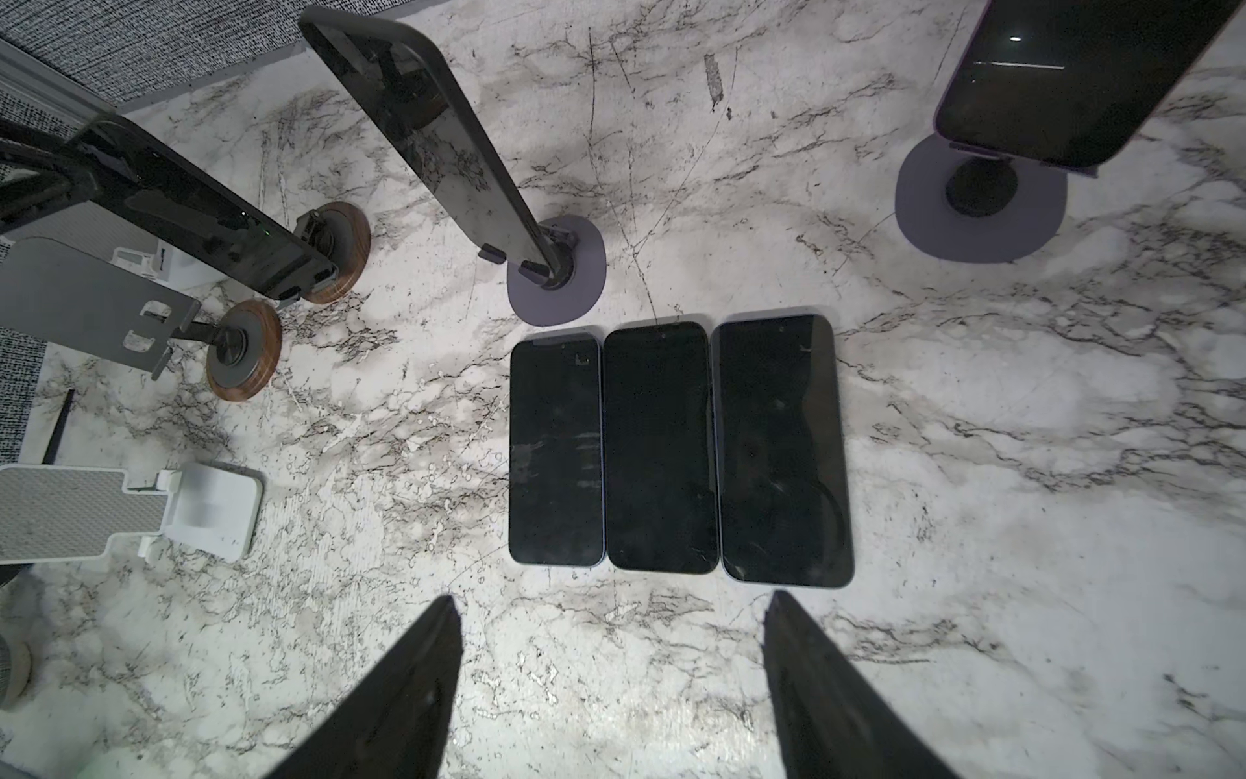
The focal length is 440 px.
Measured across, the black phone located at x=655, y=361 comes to 7 cm.
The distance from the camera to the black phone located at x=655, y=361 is 29 cm.
